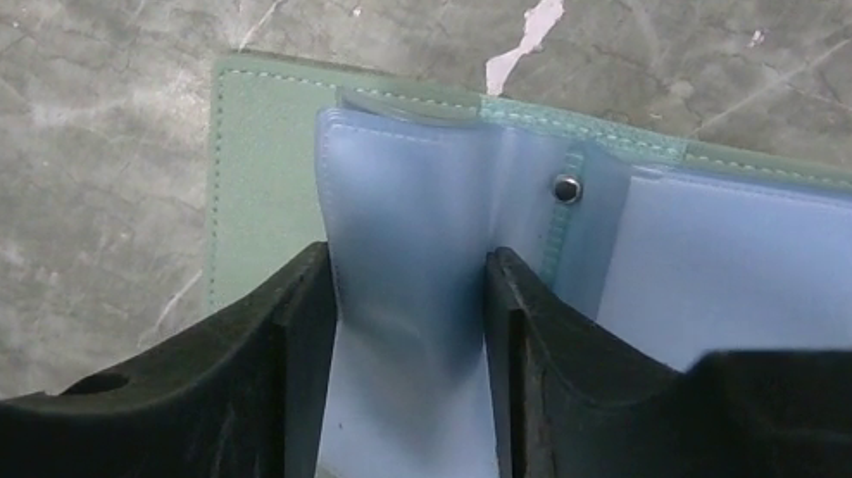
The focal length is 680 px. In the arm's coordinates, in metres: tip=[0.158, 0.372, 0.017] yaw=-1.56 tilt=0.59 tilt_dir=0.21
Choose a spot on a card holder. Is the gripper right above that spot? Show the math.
Card holder: at (690, 261)
Spot straight below the gripper: (423, 254)
Offset right in the image: about 0.058 m
Offset up in the image: about 0.000 m
Image right, in the arm's axes = (cos(yaw), sin(yaw)) = (cos(-1.56), sin(-1.56)) = (0.011, -1.000)
Image up, in the arm's axes = (-sin(yaw), cos(yaw)) = (1.000, 0.011)
Move = offset right * image right + offset up * image up = 0.058 * (0.011, -1.000) + 0.000 * (1.000, 0.011) = (0.001, -0.058) m
New position = tip + move = (0.158, 0.372) + (0.001, -0.058) = (0.159, 0.314) m
Distance to move = sqrt(0.001^2 + (-0.058)^2) = 0.058 m
Lined up (within 0.02 m)? 0.058 >= 0.02, so no
